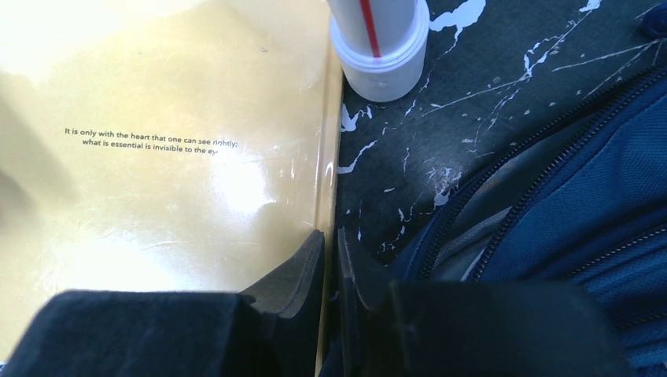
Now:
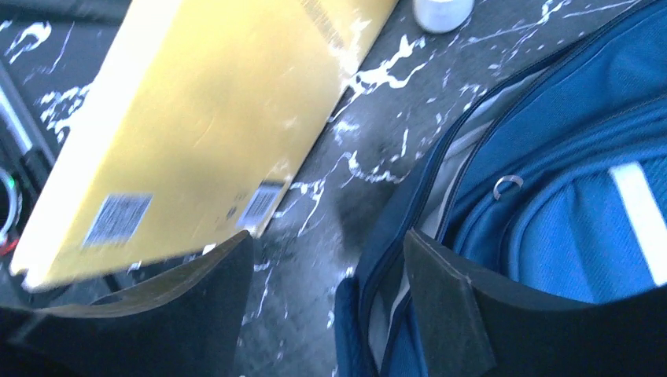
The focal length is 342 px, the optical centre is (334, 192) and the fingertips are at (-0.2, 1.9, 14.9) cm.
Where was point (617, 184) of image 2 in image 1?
out of view
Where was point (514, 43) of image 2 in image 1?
[492, 108]
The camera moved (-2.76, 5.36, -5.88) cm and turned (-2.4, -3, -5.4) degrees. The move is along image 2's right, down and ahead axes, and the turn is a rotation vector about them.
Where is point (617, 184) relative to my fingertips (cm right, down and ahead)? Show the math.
Match in image 1: out of view, so can't triangulate
Estimated depth ≈ 13.3 cm
Right of the camera ≈ 11.2 cm
Down from the camera ≈ -0.3 cm
Offset = (right, down, depth) - fingertips = (11.2, -0.3, 13.3) - (-0.2, 1.9, 14.9) = (11.4, -2.2, -1.6) cm
Between the fingers? no
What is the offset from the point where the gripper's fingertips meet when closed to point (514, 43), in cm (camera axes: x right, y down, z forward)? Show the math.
Match in image 1: (492, 108)
Lens distortion: small
With the camera's turn undone = (492, 108) rotated by (2.4, 3, 5.4) degrees = (524, 107)
Shift in y = 107 - 43 = 64 px
Pixels from centre = 107 - 192 = -85 px
Depth = (focal length × move down - pixels from centre × move ahead) / shift = (342 × 5.36 - (-85) × (-5.88)) / 64 = (1833.12 - 499.8) / 64 = 1333.32 / 64 = 20.8 cm
Right of the camera ≈ 11.1 cm
Down from the camera ≈ -9.2 cm
Offset = (right, down, depth) - fingertips = (11.1, -9.2, 20.8) - (-0.2, 1.9, 14.9) = (11.3, -11.1, 5.9) cm
Between the fingers? no
